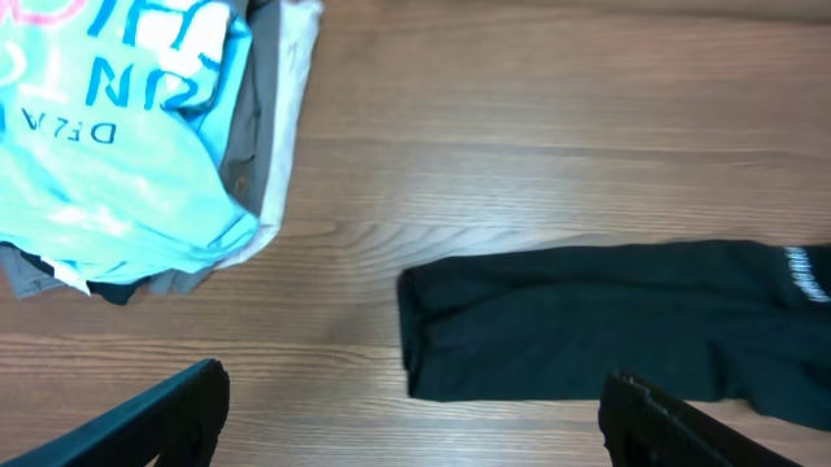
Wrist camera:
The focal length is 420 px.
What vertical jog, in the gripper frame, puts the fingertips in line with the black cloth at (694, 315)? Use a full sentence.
For the arm to point straight at the black cloth at (694, 315), its up/down shift in the gripper's frame is 19.0 cm down.
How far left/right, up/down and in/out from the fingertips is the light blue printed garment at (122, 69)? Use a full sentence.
Relative to the gripper's fingertips, the light blue printed garment at (122, 69) is positioned 18.4 cm left, 5.0 cm up and 20.9 cm forward.
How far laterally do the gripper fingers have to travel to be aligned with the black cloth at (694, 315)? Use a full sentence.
Relative to the jaws, the side-to-side position of the black cloth at (694, 315) is 28.2 cm right.
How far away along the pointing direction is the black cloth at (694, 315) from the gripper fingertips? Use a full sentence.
Ignoring sideways offset, the black cloth at (694, 315) is ahead of the fingertips along the gripper's axis by 27.7 cm.
